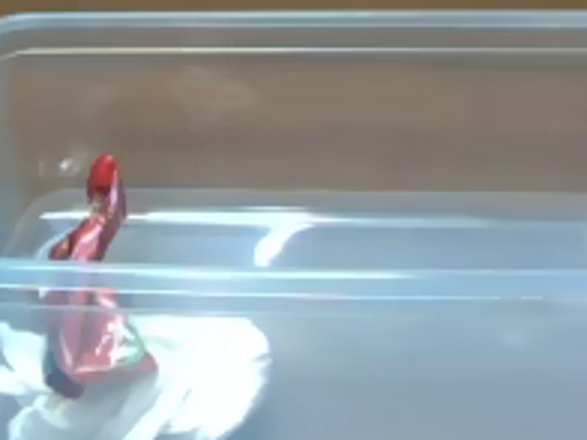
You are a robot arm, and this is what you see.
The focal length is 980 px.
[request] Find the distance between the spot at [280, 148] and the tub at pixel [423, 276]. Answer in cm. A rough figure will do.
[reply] approximately 20 cm
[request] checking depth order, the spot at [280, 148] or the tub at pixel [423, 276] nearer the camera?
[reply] the tub at pixel [423, 276]
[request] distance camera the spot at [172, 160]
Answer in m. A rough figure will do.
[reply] approximately 0.45 m
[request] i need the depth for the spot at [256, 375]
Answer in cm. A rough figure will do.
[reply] approximately 29 cm
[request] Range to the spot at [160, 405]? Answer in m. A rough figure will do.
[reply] approximately 0.29 m
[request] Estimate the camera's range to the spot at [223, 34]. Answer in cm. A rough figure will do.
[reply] approximately 41 cm
